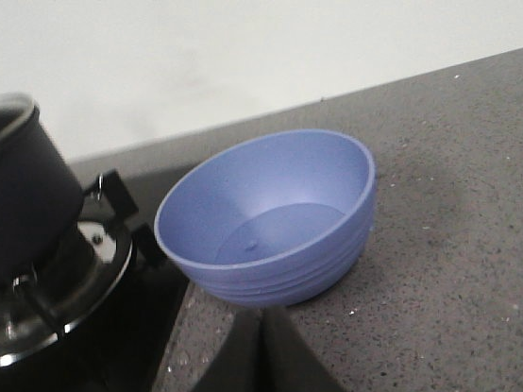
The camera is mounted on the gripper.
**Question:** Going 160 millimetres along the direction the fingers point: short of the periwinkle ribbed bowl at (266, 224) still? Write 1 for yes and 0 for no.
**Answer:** 1

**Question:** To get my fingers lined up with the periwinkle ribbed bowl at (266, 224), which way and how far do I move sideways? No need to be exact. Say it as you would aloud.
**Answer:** Right: six millimetres

